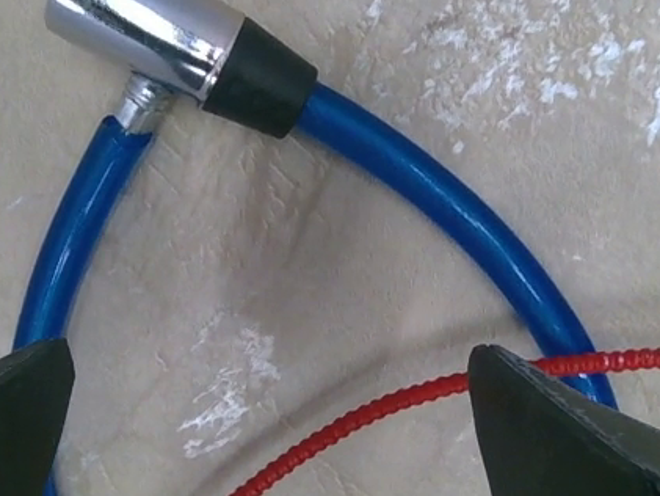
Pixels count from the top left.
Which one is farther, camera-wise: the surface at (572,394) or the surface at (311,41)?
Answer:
The surface at (311,41)
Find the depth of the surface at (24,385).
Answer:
Approx. 11.9 cm
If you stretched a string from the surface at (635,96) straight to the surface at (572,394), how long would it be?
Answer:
Approx. 9.4 cm
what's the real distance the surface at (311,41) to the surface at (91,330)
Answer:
Approx. 9.9 cm
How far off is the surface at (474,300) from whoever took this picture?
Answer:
Approx. 18.5 cm
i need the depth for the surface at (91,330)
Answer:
Approx. 18.8 cm
